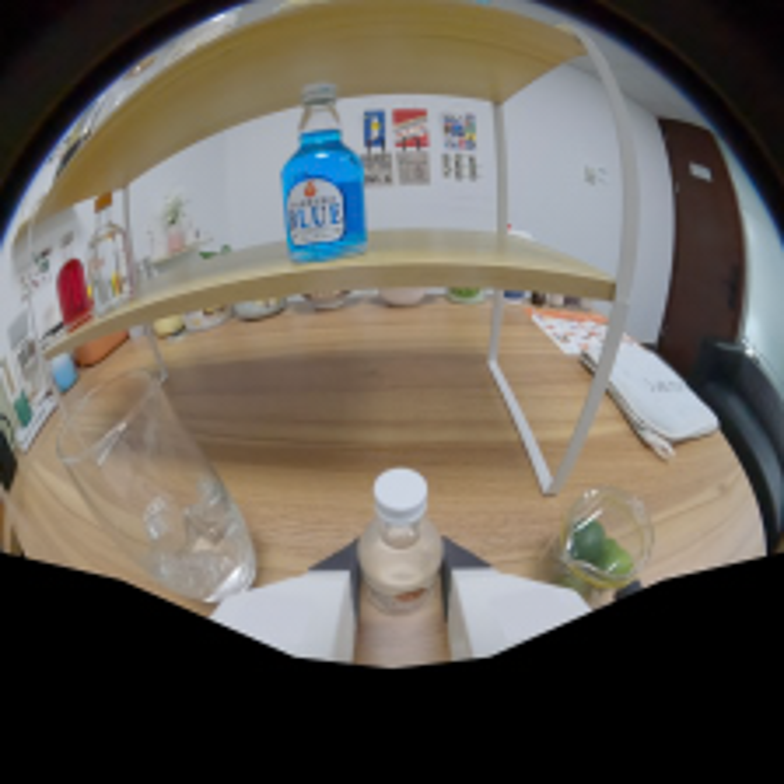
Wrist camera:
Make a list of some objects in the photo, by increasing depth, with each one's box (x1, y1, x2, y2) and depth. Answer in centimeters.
1. green lime: [595, 539, 634, 578]; 10.3 cm
2. blue liquid bottle: [280, 84, 368, 262]; 10.5 cm
3. glass with green limes: [560, 486, 654, 598]; 11.6 cm
4. wooden shelf: [46, 231, 616, 357]; 11.6 cm
5. green lime: [570, 518, 606, 564]; 11.7 cm
6. glass with green limes: [448, 287, 483, 304]; 53.9 cm

